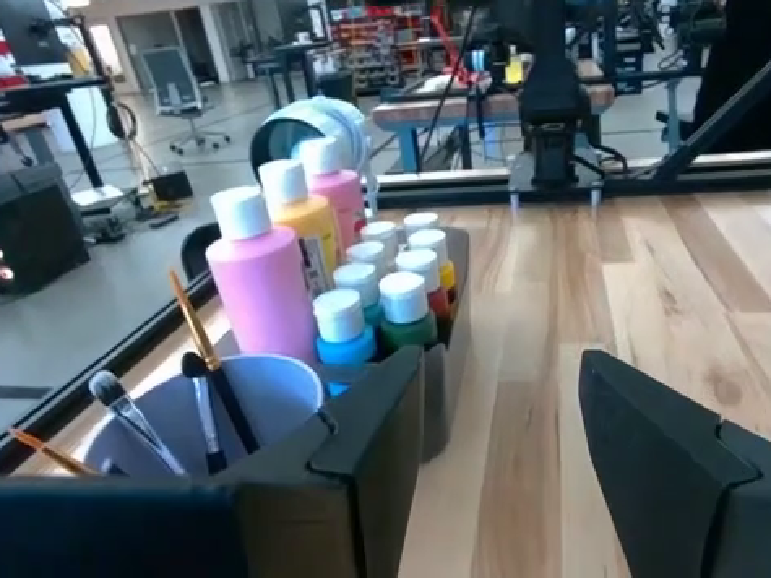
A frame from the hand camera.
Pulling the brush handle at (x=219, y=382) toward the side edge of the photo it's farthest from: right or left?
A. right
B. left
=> A
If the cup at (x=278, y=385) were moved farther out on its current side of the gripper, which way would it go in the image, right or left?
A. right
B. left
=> B
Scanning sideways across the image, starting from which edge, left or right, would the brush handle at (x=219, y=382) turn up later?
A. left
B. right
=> B
